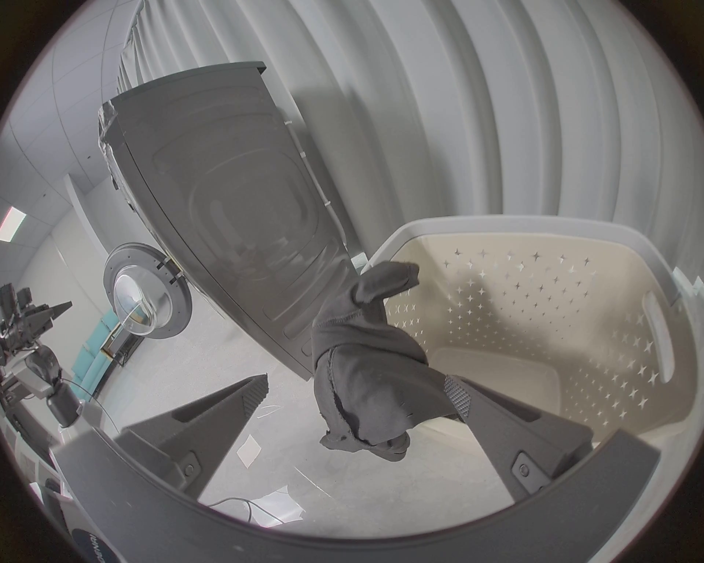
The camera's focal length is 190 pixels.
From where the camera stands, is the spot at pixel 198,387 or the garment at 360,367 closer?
The garment at 360,367 is the nearer one.
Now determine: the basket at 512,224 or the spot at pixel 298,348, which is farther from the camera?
The farther one is the spot at pixel 298,348.
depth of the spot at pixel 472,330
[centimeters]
37.5 centimeters from the camera.
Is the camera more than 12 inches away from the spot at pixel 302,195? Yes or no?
yes
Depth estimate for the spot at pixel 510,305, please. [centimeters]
About 28.3 centimeters.
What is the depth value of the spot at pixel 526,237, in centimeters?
Close to 20.6 centimeters.
